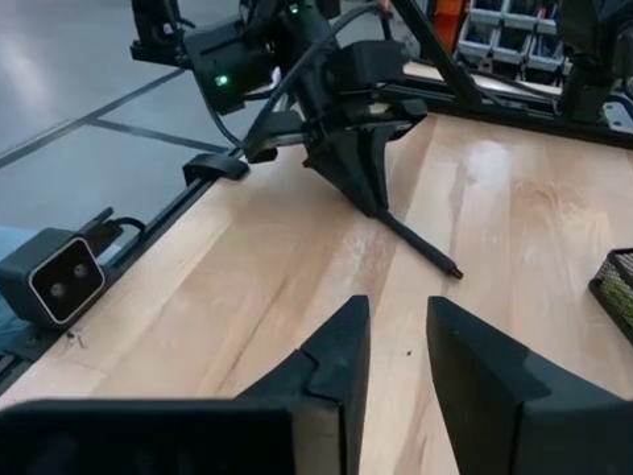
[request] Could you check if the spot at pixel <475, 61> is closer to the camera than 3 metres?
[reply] Yes.
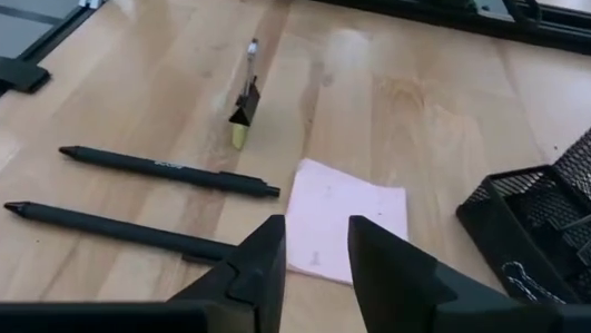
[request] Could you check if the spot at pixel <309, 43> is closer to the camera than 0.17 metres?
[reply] No.
